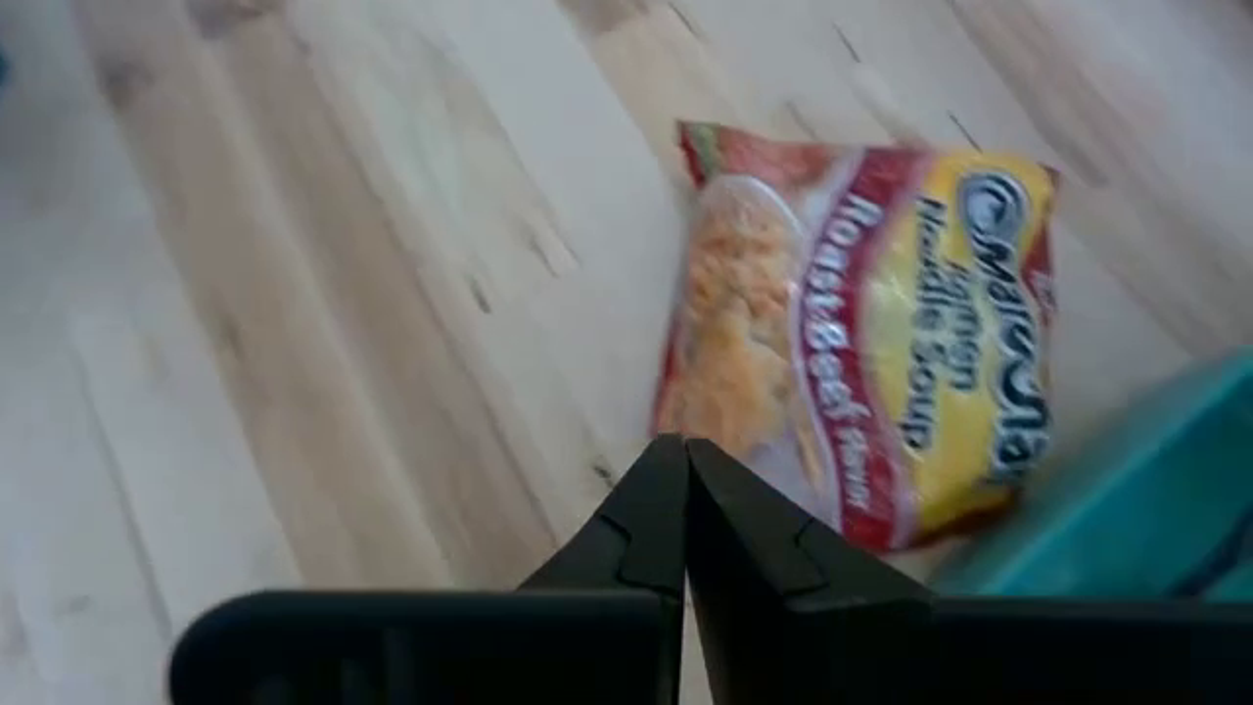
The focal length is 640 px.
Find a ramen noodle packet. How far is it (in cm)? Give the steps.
Location: (854, 371)
Edges: (672, 327), (1046, 360)
Span in pixels = √((1046 - 672)² + (360 - 327)²) = 375 px
Physical span ≈ 9.8 cm
Depth = focal length · physical span / span in pixels = 640 · 9.8 / 375 = 16.7 cm
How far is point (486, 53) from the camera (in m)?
0.249
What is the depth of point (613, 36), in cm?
24.8
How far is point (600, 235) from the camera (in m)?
0.228
